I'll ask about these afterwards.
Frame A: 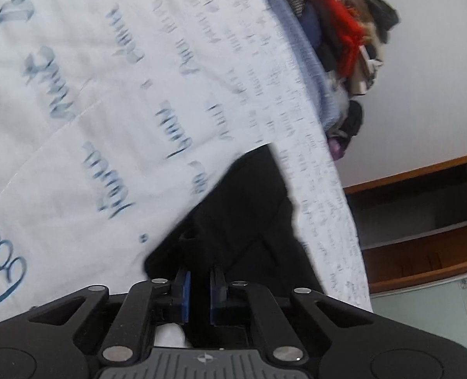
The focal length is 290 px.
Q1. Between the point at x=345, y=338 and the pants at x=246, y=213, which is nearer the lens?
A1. The point at x=345, y=338.

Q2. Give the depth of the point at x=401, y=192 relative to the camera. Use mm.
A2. 3378 millimeters.

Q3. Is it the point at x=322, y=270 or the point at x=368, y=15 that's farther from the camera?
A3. The point at x=368, y=15.

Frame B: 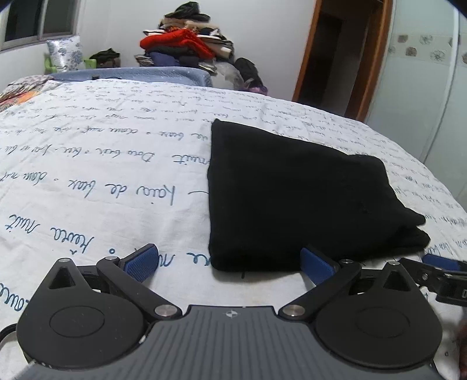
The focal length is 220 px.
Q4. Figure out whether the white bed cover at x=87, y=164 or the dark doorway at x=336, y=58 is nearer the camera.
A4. The white bed cover.

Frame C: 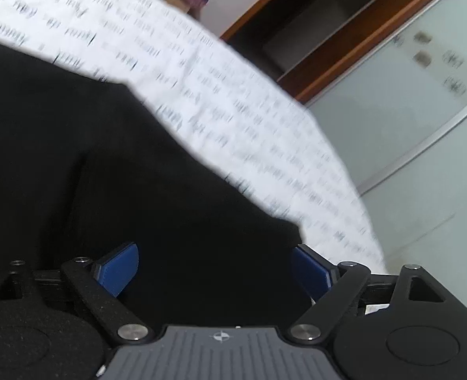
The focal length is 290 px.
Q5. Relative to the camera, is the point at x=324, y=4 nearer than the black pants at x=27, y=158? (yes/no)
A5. No.

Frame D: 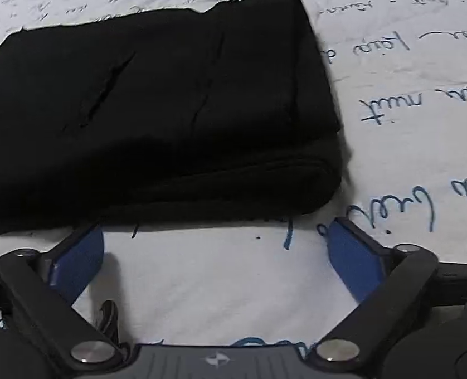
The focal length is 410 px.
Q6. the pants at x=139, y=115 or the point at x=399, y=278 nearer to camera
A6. The point at x=399, y=278.

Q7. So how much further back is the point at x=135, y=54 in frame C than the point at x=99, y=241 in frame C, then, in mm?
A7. 172 millimeters.

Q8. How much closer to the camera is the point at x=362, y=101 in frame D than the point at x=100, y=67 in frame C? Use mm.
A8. 83 millimeters.

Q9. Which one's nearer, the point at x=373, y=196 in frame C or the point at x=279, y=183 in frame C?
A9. The point at x=279, y=183 in frame C.

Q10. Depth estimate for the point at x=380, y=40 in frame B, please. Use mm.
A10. 968 millimeters.

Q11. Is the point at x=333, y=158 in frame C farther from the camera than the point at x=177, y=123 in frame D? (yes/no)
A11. Yes.

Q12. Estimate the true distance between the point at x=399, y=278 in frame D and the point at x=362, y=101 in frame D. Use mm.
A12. 144 millimeters.

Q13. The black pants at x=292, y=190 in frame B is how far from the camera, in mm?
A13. 199 millimeters.

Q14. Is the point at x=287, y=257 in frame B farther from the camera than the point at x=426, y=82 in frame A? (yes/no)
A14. No.

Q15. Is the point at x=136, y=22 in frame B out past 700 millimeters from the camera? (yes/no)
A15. Yes.

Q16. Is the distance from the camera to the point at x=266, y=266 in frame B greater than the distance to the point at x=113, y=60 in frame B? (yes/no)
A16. No.

